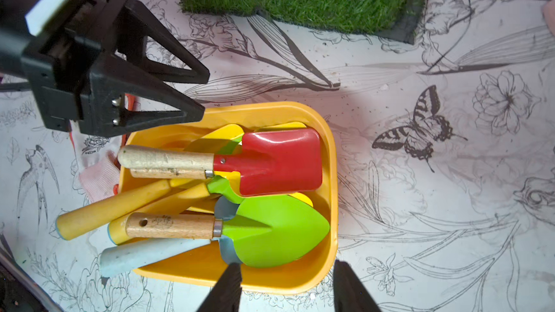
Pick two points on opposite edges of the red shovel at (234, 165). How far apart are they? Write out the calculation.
True span ~ 19.1 cm
Edge pixels: (133, 174), (320, 158)
Span in the image = sqrt((320 - 133)**2 + (174 - 158)**2) = 188 px
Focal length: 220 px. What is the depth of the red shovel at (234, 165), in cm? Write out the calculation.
Distance = focal length * true span / span in the image = 220 * 19.1 / 188 = 22.4 cm
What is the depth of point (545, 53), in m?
0.219
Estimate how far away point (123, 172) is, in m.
0.244
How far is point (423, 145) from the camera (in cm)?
23.6
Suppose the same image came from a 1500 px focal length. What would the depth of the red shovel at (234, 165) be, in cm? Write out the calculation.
Distance = focal length * true span / span in the image = 1500 * 19.1 / 188 = 152.4 cm
